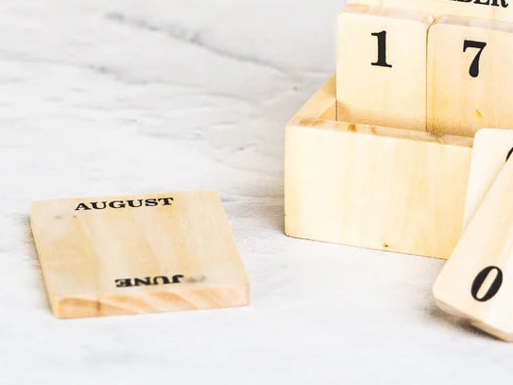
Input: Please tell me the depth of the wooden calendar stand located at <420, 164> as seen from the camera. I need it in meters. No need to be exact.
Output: 0.84 meters.
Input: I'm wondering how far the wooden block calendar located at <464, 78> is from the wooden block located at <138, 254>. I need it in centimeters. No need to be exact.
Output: 13 centimeters.
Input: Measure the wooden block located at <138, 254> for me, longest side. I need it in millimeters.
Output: 71 millimeters.
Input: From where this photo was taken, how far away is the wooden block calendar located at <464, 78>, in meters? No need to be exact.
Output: 0.85 meters.
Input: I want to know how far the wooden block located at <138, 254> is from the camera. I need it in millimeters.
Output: 830 millimeters.
